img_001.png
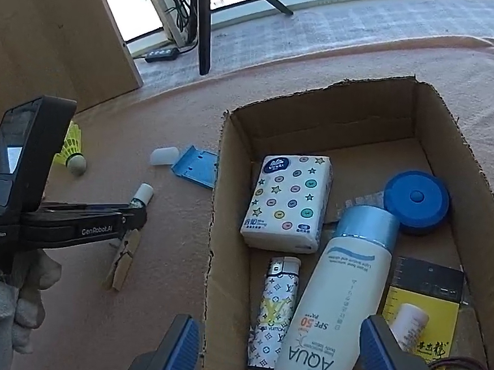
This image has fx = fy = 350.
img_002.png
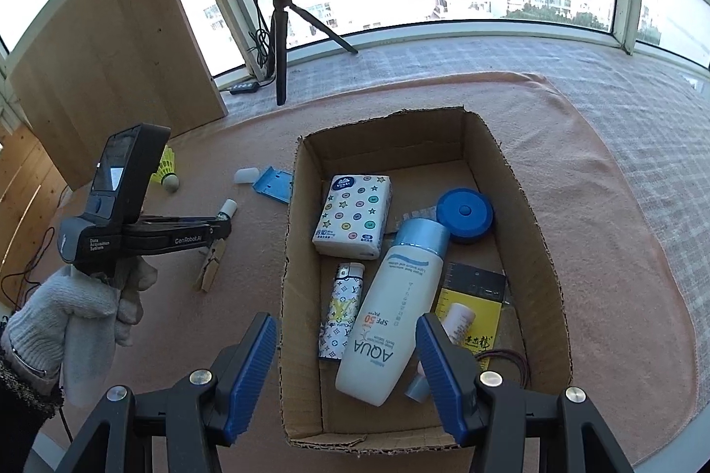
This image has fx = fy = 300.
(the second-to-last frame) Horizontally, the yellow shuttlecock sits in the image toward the left.
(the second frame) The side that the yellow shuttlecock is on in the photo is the left.
